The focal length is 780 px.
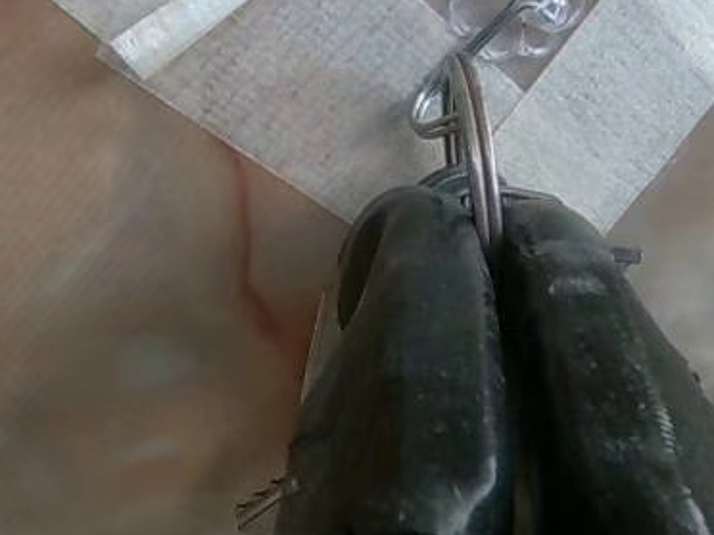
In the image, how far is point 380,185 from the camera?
0.114m

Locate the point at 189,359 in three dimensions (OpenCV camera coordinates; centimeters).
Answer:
(-2.6, 1.4, 12.1)

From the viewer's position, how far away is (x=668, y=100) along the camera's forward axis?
0.120 m

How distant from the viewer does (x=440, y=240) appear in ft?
0.299

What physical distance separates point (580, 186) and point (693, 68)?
0.027 metres

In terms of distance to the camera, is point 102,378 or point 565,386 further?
point 102,378

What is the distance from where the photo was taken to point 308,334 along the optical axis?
12.6 centimetres

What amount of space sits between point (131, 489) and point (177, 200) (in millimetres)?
54

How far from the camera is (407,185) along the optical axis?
0.115 metres

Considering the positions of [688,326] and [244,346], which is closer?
[244,346]

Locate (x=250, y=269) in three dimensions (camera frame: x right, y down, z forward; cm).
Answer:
(-1.6, 0.0, 11.6)

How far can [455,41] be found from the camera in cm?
10.5

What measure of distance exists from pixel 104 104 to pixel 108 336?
0.036 meters

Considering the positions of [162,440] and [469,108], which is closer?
[469,108]

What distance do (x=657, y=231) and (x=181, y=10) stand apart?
0.091m

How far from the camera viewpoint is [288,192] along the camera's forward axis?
111 millimetres

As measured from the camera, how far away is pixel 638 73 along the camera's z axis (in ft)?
0.380
